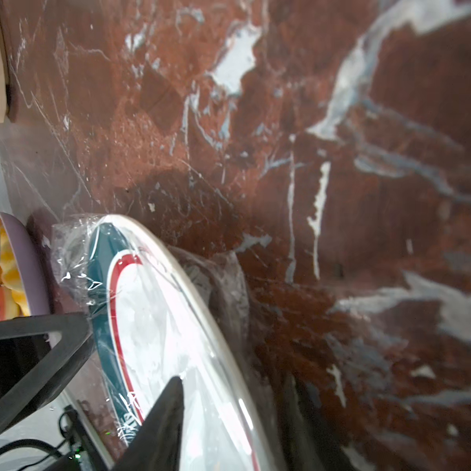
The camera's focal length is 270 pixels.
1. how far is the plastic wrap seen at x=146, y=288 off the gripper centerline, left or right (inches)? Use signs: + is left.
1.8
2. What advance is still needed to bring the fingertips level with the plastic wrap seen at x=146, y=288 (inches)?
1.9
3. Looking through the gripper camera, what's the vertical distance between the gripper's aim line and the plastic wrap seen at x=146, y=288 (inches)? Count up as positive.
0.2
